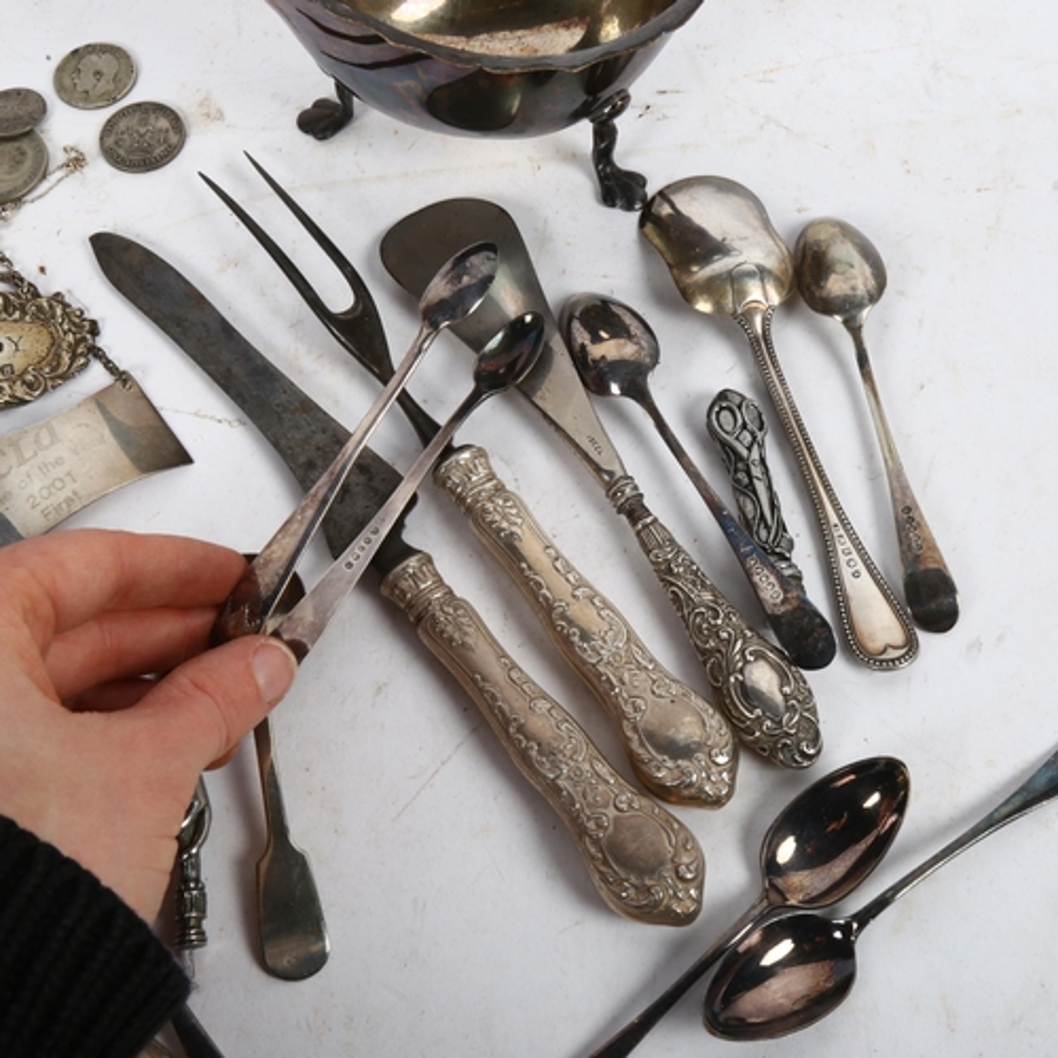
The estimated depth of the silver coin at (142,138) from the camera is 22 in.
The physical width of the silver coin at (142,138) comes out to 1 in.
